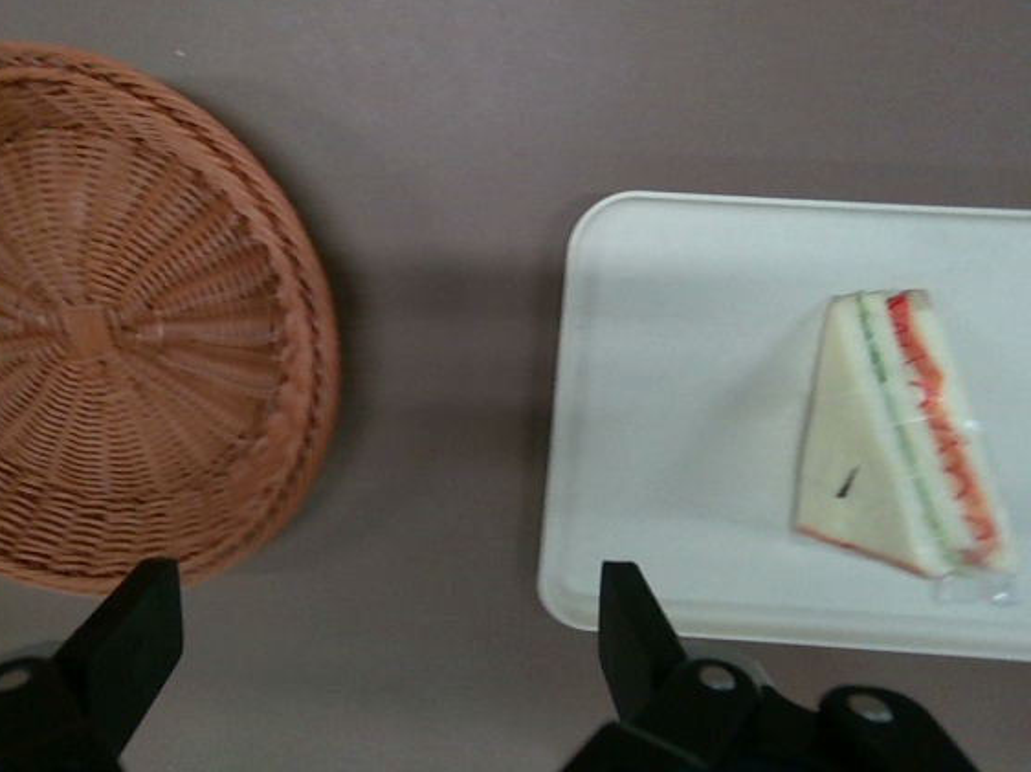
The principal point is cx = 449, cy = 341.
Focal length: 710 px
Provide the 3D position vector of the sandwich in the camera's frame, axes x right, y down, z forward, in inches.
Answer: [8.3, 1.7, 13.2]
